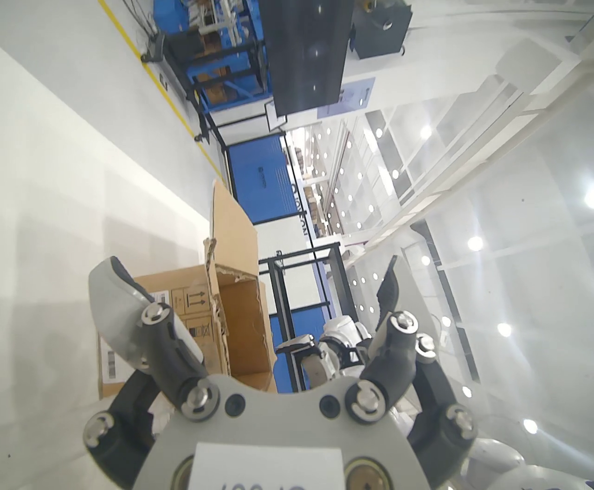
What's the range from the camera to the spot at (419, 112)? 4.15 m
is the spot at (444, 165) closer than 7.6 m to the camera Yes
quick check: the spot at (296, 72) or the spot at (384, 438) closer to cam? The spot at (384, 438)
